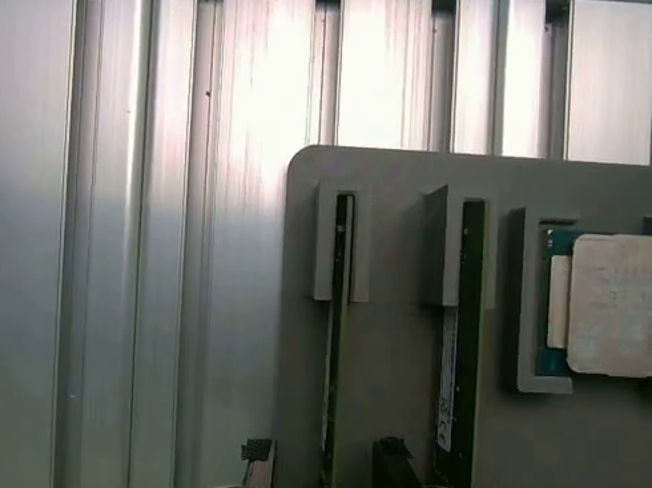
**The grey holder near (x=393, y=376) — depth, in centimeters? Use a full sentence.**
The camera is separated from the grey holder near (x=393, y=376) by 16.8 centimeters.

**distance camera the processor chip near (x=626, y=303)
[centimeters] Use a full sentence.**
From the viewpoint of this photo, the processor chip near (x=626, y=303) is 16.3 centimeters away.

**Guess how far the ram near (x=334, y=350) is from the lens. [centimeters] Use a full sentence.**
In camera coordinates, the ram near (x=334, y=350) has a depth of 15.5 centimeters.

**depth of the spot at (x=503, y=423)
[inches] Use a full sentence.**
The spot at (x=503, y=423) is at a depth of 6.7 inches.

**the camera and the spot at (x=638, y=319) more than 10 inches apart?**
No.

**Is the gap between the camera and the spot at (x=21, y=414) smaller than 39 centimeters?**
Yes.

